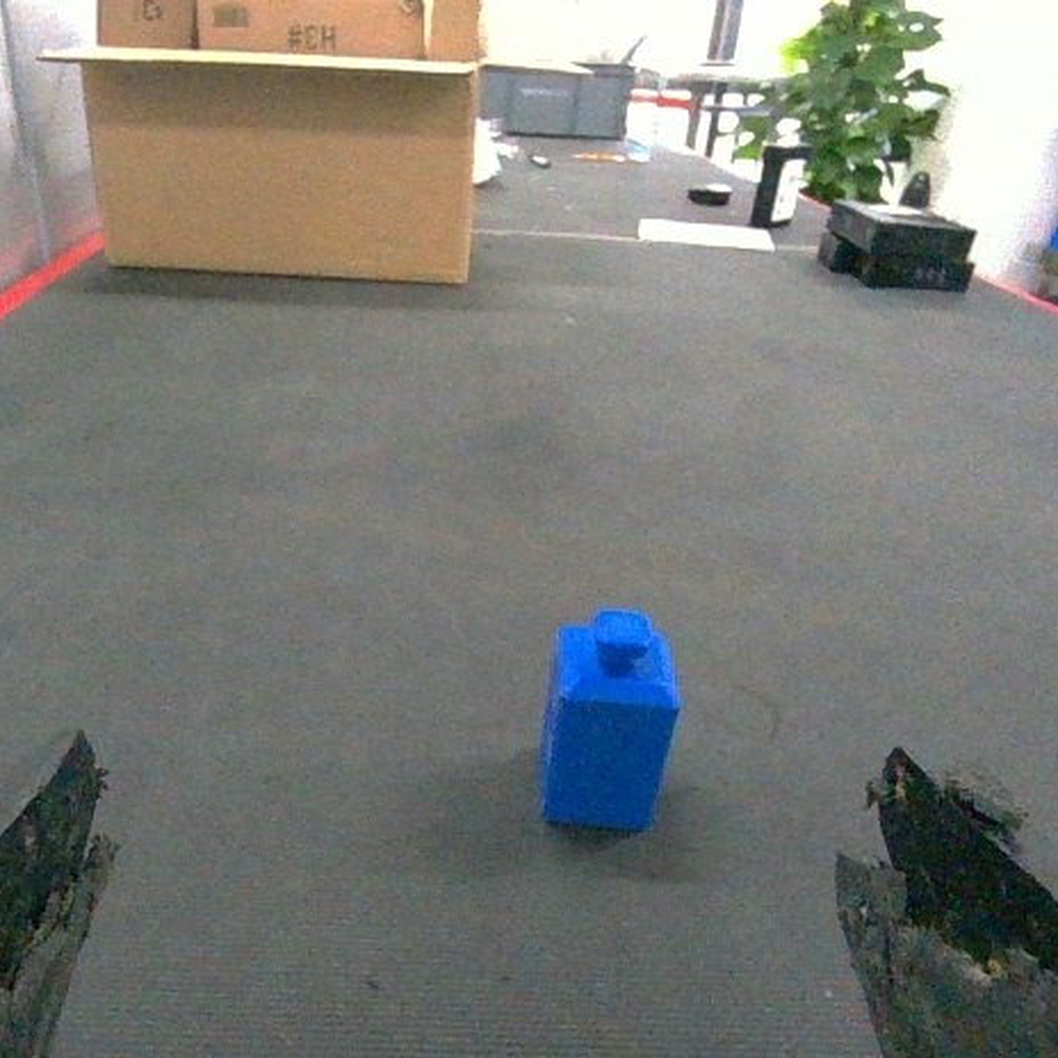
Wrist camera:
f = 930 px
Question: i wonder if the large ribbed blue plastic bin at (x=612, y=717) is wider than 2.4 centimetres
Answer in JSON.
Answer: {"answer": true}

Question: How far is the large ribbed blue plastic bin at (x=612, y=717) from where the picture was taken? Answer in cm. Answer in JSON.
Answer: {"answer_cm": 35.4}

